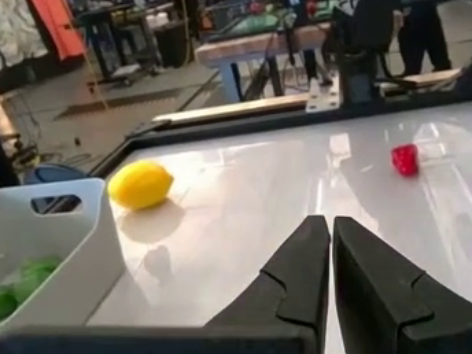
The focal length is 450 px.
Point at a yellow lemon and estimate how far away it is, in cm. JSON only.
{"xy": [142, 183], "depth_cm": 48.8}
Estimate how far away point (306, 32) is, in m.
1.623
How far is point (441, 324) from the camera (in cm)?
5.8
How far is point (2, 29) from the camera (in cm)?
411.8
